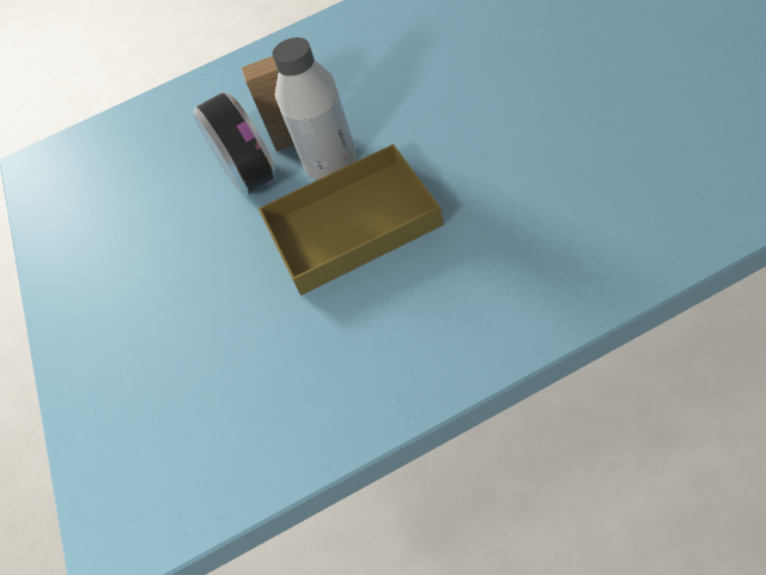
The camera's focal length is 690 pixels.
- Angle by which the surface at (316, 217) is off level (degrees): 0 deg
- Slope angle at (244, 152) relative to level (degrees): 65 deg
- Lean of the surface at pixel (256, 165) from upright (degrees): 4 deg
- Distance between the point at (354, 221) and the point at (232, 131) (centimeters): 12.2 centimeters
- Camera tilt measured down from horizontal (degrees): 53 deg
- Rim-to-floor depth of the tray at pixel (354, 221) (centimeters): 2.0 centimeters
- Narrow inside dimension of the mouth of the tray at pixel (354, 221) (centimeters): 8.4 centimeters
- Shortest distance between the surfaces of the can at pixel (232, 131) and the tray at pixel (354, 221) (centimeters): 2.2 centimeters
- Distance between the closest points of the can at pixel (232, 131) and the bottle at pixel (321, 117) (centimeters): 2.5 centimeters
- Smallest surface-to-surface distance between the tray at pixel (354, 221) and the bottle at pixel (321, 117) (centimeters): 1.4 centimeters
